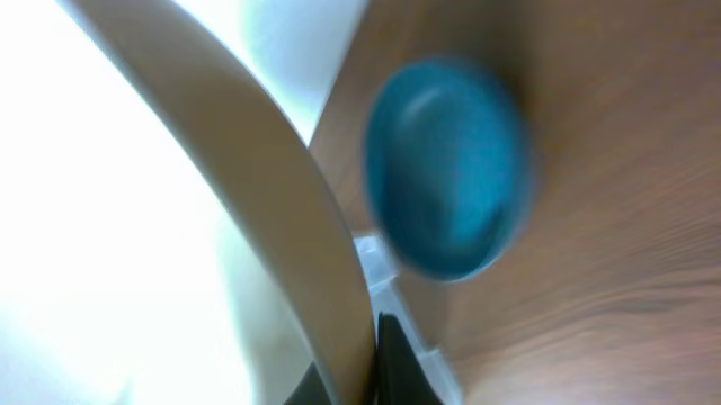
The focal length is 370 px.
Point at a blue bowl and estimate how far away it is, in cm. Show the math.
Pixel: (448, 176)
Opposite edges: (448, 61), (448, 280)
Apparent size = 280 - 61 = 219 px
Real size ≈ 21.2 cm
Distance from the camera = focal length × real size / apparent size = 370 × 21.2 / 219 = 35.8 cm
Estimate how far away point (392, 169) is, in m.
0.431
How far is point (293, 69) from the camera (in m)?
0.491
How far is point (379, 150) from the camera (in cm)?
42.7
